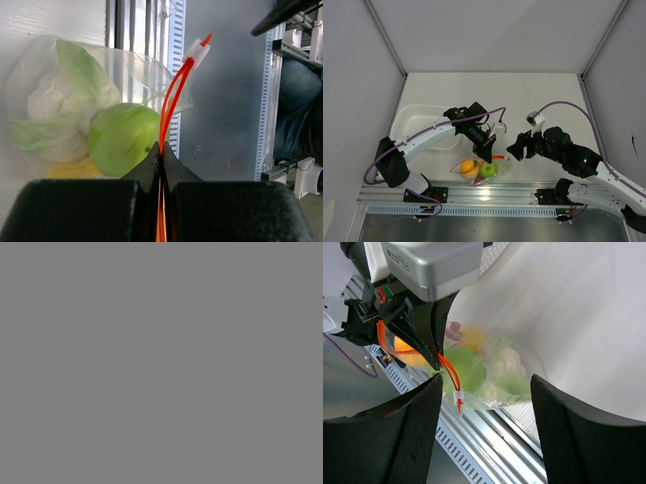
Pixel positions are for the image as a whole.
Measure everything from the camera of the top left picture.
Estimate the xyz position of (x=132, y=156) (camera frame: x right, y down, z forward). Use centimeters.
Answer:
(-3.0, 3.4, 19.6)

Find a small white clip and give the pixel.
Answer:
[197, 50]

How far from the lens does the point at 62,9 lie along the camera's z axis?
254 millimetres

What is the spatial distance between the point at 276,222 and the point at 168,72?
35.5 centimetres

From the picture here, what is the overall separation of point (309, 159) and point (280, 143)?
0.136m

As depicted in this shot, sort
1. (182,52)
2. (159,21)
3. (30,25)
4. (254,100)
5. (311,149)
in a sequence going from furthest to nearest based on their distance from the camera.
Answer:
1. (311,149)
2. (254,100)
3. (182,52)
4. (159,21)
5. (30,25)

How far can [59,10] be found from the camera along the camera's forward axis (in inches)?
9.93

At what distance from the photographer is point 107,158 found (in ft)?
0.644

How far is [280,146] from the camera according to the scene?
3.069 ft

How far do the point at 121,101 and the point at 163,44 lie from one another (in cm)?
14.0

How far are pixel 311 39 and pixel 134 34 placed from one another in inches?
30.17

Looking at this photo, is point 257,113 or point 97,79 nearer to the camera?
point 97,79

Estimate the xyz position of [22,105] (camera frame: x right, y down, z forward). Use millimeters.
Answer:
(-171, -21, 238)

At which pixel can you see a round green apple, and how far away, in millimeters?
(124,137), 195 millimeters

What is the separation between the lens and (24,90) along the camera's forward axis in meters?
0.237

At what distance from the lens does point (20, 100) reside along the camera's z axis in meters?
0.236

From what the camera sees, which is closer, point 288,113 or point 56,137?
point 56,137

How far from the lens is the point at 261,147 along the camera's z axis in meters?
0.638

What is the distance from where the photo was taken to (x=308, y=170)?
78.3 centimetres
